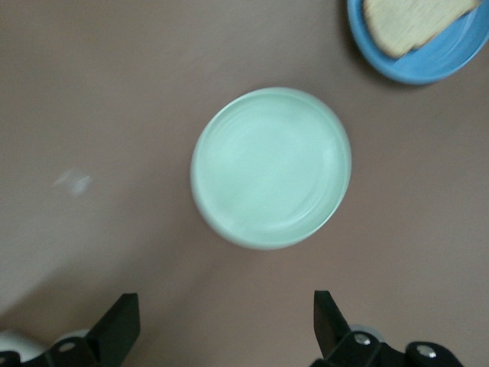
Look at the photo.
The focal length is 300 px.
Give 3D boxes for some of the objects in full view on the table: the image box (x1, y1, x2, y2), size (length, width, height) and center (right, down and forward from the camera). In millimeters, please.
mint green plate: [191, 88, 351, 249], [203, 202, 18], [35, -16, 387] mm

